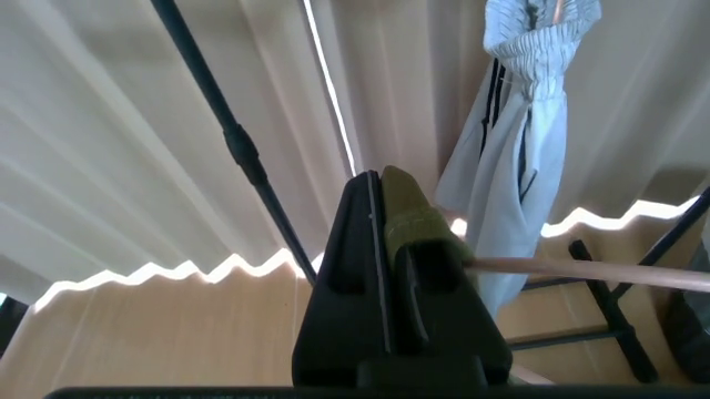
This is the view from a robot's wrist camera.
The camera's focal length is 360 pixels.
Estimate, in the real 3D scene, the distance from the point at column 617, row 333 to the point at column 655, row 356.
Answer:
9.3cm
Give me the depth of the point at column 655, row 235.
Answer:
105.8cm
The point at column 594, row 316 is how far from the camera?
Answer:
102.8cm
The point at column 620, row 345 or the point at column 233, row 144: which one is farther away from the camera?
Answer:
the point at column 620, row 345
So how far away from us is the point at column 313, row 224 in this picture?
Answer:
106.0cm
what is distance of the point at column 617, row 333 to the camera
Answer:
96.9cm
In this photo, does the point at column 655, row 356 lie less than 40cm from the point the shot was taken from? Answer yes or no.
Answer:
no
